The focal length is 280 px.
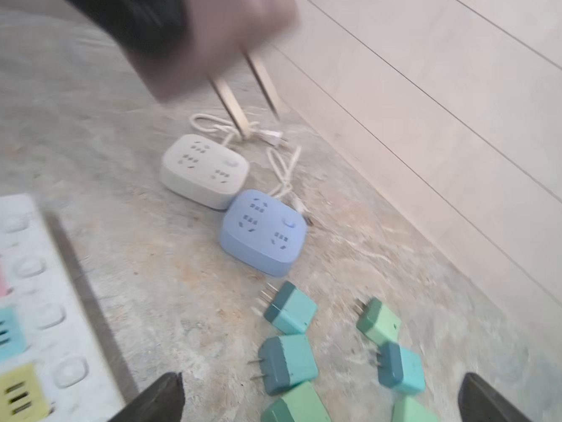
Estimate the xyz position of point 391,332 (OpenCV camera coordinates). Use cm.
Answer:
(13.3, 13.7, 31.8)

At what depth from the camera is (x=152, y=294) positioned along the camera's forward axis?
27.9cm

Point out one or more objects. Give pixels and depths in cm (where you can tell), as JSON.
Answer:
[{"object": "blue socket cube", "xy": [263, 231], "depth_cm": 34.5}, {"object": "white power strip", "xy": [55, 265], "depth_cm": 23.7}, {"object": "pink plug", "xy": [230, 24]}]

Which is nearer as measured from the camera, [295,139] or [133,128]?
[133,128]

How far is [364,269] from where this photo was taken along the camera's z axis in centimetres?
41.9

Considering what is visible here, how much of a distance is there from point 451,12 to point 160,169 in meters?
0.545

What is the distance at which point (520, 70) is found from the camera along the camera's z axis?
441 mm

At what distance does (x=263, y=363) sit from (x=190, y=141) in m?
0.290

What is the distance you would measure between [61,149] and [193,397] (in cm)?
30.1

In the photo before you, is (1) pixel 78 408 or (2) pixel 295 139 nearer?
(1) pixel 78 408

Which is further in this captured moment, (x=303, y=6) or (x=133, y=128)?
(x=303, y=6)

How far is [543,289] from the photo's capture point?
46.5 cm

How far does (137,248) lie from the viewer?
1.006 ft

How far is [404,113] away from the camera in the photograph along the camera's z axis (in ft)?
1.907

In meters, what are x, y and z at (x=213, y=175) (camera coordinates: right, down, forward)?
(-0.085, -0.040, 0.382)

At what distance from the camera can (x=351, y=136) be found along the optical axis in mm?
676

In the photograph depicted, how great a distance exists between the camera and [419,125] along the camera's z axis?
0.566m

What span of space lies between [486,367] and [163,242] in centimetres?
47.0
